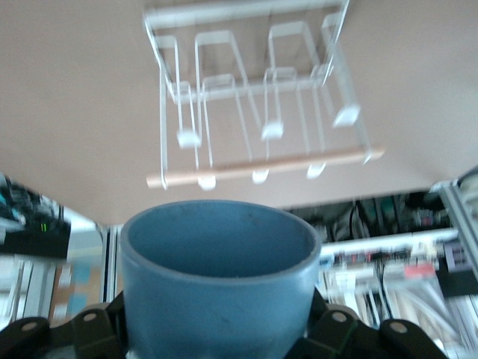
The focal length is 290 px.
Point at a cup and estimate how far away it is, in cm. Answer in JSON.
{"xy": [195, 310], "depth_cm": 8.8}
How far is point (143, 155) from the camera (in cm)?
58.3
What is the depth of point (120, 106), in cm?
44.4
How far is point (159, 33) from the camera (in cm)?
33.7
